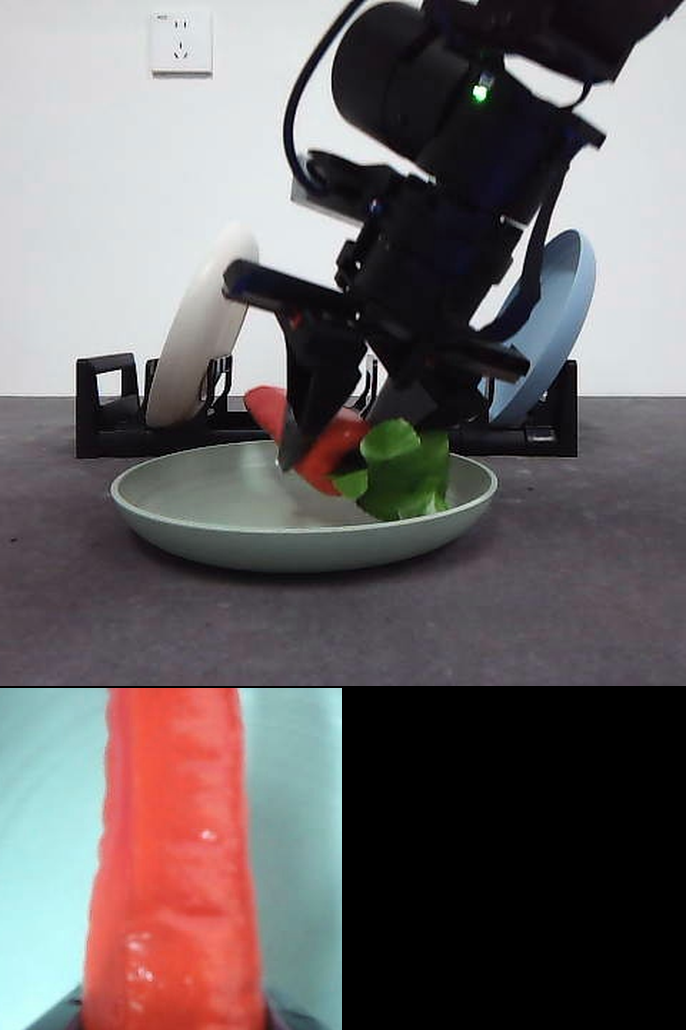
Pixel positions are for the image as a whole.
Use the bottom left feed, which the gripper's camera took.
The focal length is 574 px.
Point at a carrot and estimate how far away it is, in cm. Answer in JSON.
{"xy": [173, 904], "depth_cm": 10.1}
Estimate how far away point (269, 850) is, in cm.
16.4
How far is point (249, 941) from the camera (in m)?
0.105
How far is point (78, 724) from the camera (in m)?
0.184
